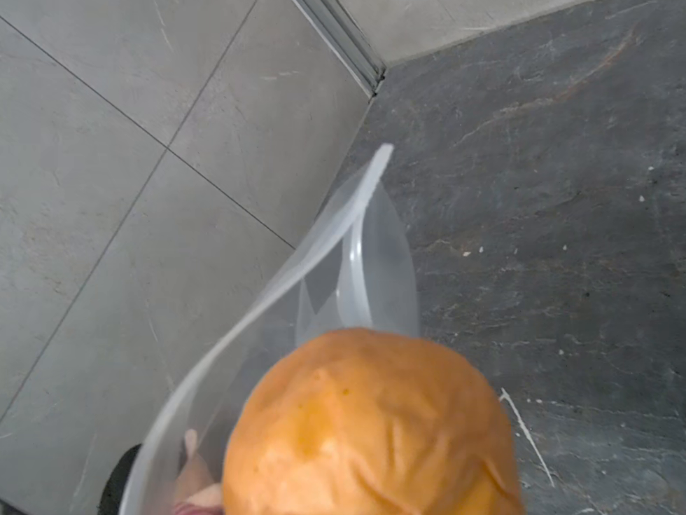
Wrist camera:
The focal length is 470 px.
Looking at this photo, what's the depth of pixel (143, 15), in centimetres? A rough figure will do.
57 centimetres.
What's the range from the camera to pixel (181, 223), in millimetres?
606 millimetres.
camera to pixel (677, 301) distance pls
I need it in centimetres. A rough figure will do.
27 centimetres.
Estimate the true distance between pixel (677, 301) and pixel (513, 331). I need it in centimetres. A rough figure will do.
10 centimetres.
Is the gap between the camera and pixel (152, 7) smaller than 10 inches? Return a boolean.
False
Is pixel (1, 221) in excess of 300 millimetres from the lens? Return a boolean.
True
